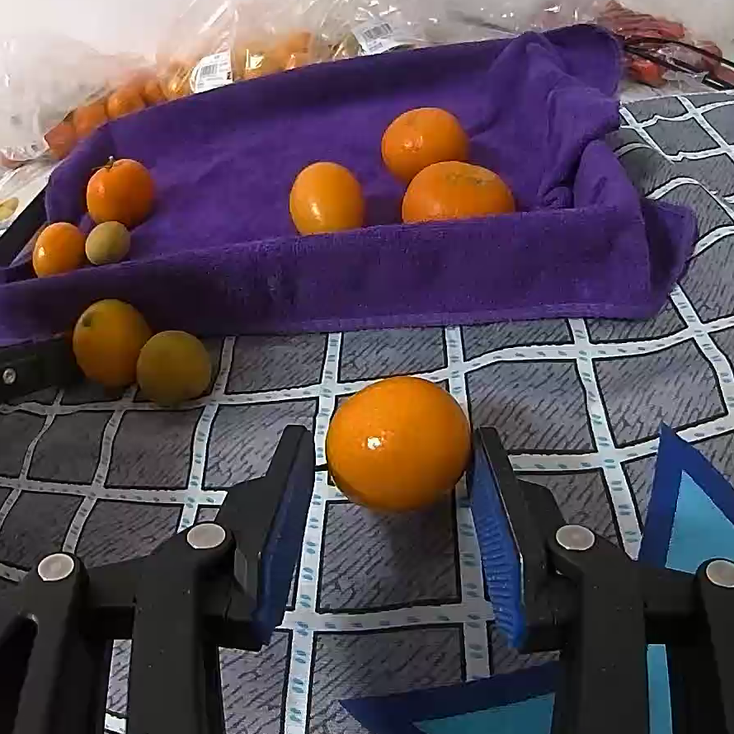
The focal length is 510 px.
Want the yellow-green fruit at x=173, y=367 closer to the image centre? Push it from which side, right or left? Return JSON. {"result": "left"}
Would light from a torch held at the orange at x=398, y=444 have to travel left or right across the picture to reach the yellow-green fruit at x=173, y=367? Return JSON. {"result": "left"}
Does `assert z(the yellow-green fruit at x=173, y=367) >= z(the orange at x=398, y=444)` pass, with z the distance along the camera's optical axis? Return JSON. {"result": "yes"}
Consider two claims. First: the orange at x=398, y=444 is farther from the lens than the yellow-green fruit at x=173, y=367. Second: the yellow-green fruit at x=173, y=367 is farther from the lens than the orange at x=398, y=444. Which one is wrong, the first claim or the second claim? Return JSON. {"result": "the first claim"}
